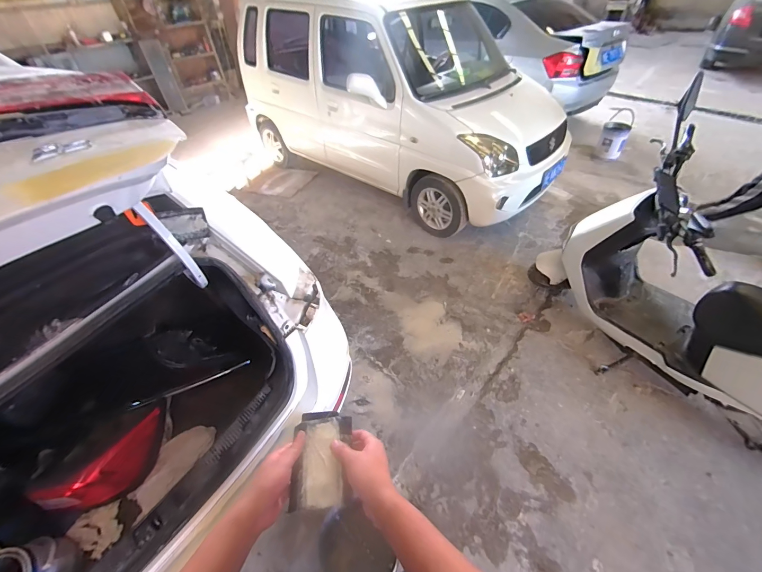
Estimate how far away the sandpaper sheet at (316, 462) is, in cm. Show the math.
Edge pixels: (322, 412), (319, 510)
True span ≈ 17.2 cm
Apparent span = √((322 - 319)² + (510 - 412)²) = 98 px
Focal length ≈ 330 px
Distance from the camera = focal length · true span / apparent span = 330 · 17.2 / 98 = 57.9 cm
